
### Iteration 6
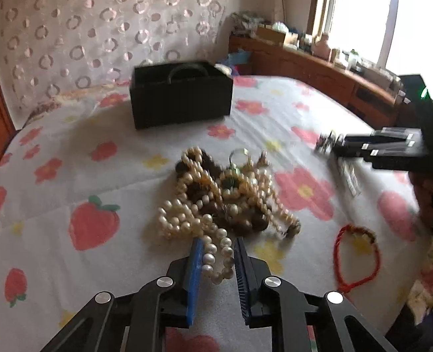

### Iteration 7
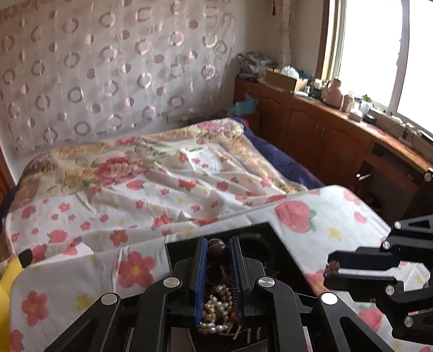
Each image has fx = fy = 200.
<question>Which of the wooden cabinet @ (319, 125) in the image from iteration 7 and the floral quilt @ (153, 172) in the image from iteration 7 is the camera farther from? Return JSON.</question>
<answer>{"value": "wooden cabinet"}</answer>
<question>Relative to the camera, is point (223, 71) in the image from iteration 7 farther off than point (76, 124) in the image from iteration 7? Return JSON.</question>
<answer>{"value": true}</answer>
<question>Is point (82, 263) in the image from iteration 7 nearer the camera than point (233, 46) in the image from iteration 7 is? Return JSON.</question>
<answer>{"value": true}</answer>
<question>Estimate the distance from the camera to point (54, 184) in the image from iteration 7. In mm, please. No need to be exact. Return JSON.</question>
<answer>{"value_mm": 727}</answer>
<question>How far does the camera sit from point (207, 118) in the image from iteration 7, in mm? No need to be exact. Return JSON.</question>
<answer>{"value_mm": 2065}</answer>
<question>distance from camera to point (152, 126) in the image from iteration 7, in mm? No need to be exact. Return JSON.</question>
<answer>{"value_mm": 1929}</answer>
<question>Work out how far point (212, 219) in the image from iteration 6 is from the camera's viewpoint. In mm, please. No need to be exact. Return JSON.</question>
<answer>{"value_mm": 144}</answer>
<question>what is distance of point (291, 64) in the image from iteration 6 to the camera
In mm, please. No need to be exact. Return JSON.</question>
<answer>{"value_mm": 1423}</answer>
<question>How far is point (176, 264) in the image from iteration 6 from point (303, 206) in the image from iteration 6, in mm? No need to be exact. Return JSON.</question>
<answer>{"value_mm": 130}</answer>
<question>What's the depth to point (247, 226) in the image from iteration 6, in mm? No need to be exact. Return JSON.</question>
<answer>{"value_mm": 142}</answer>
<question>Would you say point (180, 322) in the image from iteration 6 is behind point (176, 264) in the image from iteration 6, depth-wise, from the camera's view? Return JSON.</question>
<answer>{"value": false}</answer>
